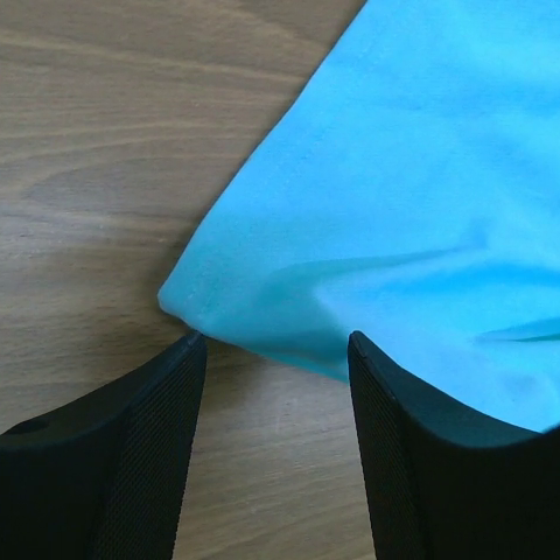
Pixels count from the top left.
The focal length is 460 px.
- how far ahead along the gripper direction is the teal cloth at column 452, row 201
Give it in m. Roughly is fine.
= 0.08
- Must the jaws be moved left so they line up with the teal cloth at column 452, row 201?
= No.
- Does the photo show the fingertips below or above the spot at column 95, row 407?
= Above.
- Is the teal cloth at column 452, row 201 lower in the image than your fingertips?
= No.
